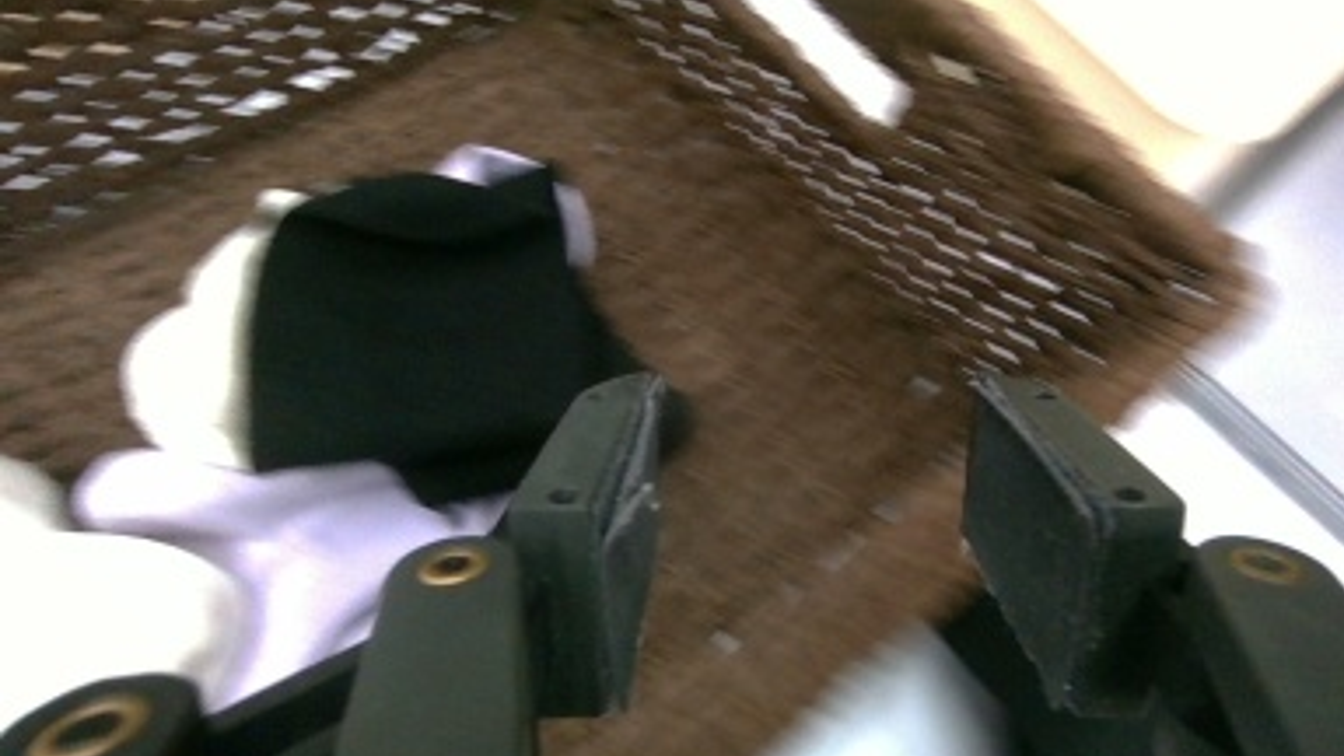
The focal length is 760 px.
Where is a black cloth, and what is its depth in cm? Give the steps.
Pixel: (428, 341)
Endpoints: (432, 178), (447, 499)
Size in pixels = sqrt((447 - 432)^2 + (499 - 178)^2) = 321 px
Physical size: about 8.4 cm
Depth = focal length * physical size / size in pixels = 760 * 8.4 / 321 = 19.9 cm
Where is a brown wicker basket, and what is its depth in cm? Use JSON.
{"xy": [848, 257], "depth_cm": 26.9}
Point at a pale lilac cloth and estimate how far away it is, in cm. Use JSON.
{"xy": [306, 533], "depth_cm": 20.6}
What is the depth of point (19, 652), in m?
0.169
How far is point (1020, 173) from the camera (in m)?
0.178
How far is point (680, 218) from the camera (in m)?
0.274
